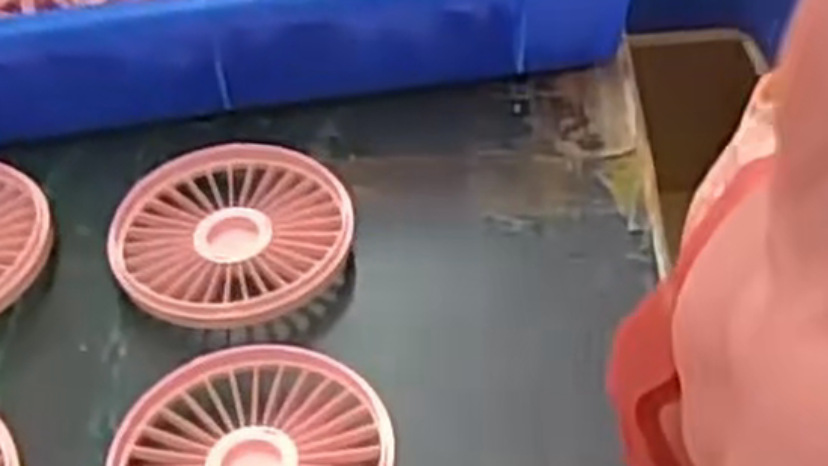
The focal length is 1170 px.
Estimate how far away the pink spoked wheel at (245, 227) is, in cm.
43.0
